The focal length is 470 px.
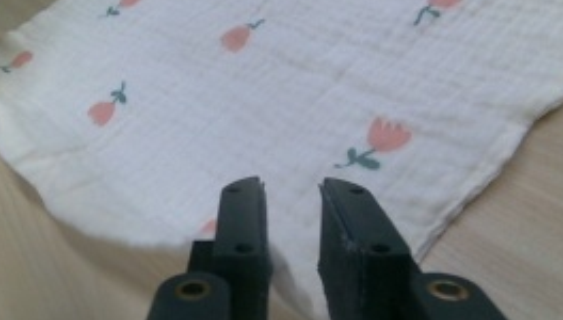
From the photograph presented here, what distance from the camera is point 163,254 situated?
0.164 meters

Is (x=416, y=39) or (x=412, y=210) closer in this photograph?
(x=412, y=210)

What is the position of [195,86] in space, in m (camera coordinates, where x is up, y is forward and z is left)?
(0.034, 0.218, 0.041)

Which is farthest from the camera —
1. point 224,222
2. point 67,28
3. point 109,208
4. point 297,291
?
point 67,28

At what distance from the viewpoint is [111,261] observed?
16.9 centimetres

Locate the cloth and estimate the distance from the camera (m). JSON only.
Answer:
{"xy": [333, 50], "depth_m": 0.209}

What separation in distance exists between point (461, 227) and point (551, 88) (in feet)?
0.227

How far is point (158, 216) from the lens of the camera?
17.5 cm

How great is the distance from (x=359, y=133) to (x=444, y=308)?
0.375ft

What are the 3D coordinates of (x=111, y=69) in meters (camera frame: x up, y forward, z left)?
(0.048, 0.245, 0.091)

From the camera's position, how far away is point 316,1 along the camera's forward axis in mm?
236

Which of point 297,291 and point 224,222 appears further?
point 297,291

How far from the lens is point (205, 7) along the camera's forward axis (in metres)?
0.257

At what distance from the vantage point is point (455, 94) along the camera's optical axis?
18.0 cm

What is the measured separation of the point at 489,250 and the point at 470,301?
8.1 cm

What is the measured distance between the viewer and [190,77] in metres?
0.222

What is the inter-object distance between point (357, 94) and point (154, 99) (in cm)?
9.6

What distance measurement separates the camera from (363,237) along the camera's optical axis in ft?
0.256
